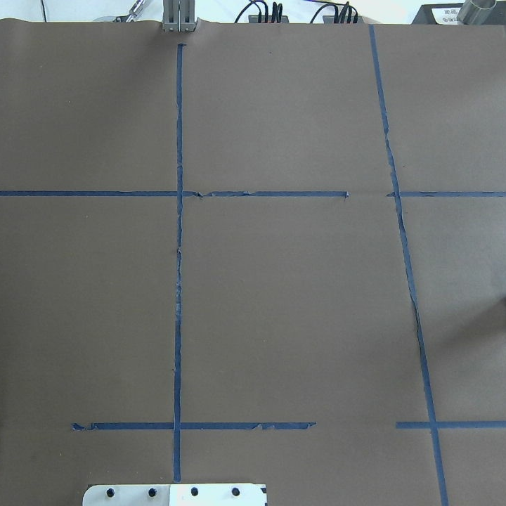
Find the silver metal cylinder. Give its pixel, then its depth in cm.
(471, 12), 107.7 cm
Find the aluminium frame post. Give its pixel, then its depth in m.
(178, 15), 0.990 m
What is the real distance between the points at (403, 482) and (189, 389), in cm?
34.9
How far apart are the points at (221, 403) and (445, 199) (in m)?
0.56
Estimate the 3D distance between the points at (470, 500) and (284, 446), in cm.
28.2
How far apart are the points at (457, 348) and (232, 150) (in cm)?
52.1
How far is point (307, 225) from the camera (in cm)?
87.9
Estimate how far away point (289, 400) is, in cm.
77.1
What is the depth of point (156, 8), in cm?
118.4
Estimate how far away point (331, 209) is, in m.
0.89
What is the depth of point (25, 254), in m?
0.86
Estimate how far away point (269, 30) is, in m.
1.04
